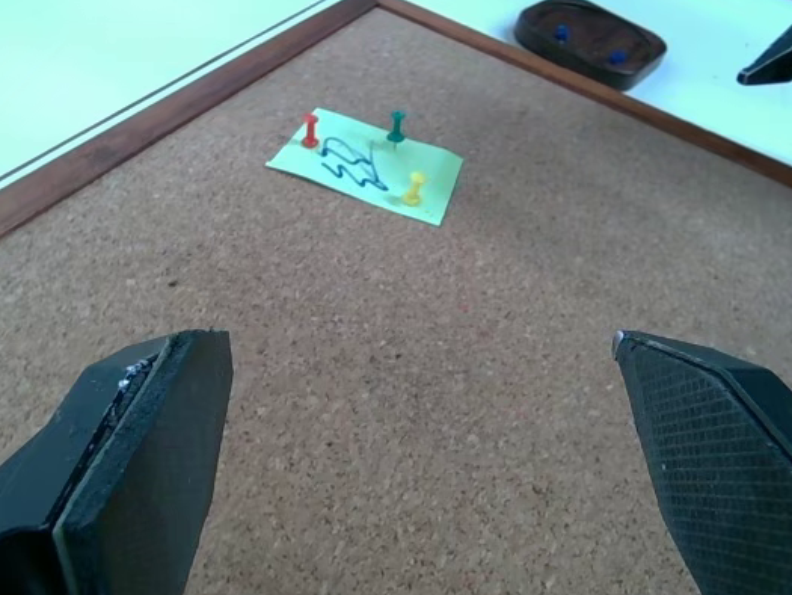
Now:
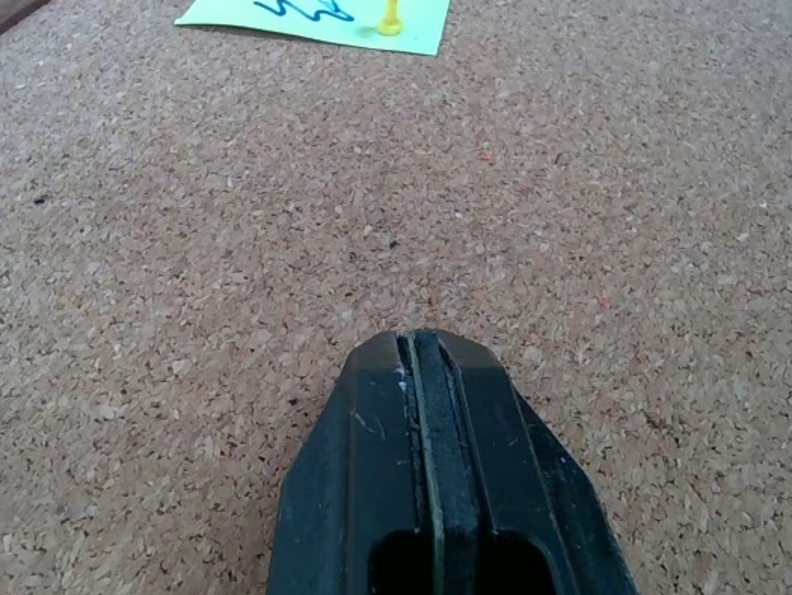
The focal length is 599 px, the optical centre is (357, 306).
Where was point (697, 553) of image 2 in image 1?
[546, 565]
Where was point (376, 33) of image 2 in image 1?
[401, 203]
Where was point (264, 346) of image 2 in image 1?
[314, 407]
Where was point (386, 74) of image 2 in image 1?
[405, 234]
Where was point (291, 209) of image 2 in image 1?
[336, 319]
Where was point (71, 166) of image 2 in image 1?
[193, 263]
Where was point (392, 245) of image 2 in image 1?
[397, 356]
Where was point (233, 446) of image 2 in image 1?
[291, 464]
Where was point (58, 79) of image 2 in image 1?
[182, 195]
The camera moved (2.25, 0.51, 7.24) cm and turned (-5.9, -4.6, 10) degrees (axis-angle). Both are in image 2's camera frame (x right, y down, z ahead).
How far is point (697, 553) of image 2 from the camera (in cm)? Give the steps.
In image 1: (546, 565)
Lens distortion: small
Corrected for the turn = (546, 565) rotated by (5.9, 4.6, -10) degrees = (630, 462)
Disparity in y = 462 − 553 = -91 px
Pixels from centre = 462 − 306 = 156 px
Depth = (focal length × move down − pixels from centre × move ahead) / disparity = (599 × 0.51 − 156 × 7.24) / (-91) = (305.49 − 1129.44) / (-91) = -823.95 / (-91) = 9.1 cm
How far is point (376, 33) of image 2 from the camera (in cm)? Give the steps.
In image 1: (401, 203)
Lens distortion: small
Corrected for the turn = (401, 203) rotated by (5.9, 4.6, -10) degrees = (426, 127)
Disparity in y = 127 − 33 = 94 px
Pixels from centre = 127 − 306 = -179 px
Depth = (focal length × move down − pixels from centre × move ahead) / disparity = (599 × 0.51 − (-179) × 7.24) / 94 = (305.49 − (-1295.96)) / 94 = 1601.45 / 94 = 17.0 cm
